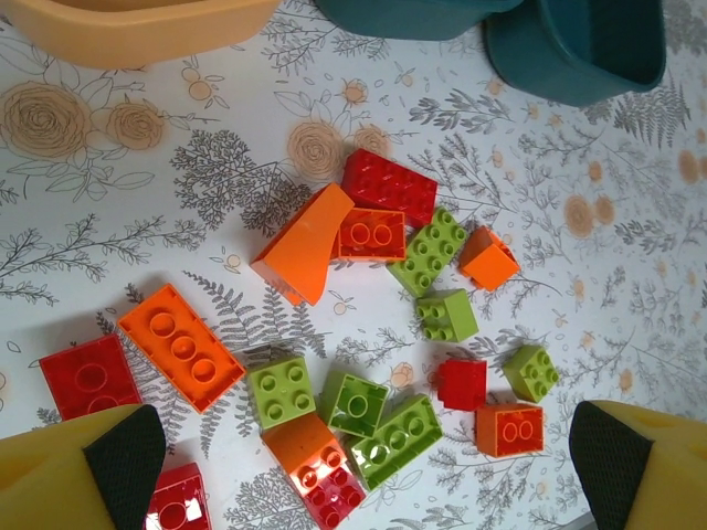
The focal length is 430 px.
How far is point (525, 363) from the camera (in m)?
0.324
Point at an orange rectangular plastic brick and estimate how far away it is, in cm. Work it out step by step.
Position in the image: (509, 430)
Edge pixels: (509, 404), (509, 455)
Size in pixels = 455 - 404 = 51 px
Actual size ≈ 3.5 cm
Distance from the camera = focal length * actual size / size in pixels = 430 * 3.5 / 51 = 29.5 cm
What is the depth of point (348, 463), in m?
0.268
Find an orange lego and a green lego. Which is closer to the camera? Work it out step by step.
Orange lego: at (162, 325), depth ≈ 22.1 cm
Green lego: at (438, 242), depth ≈ 30.7 cm
Comparison: 22.1 < 30.7
Closer to the camera: orange lego
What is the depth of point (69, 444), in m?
0.072
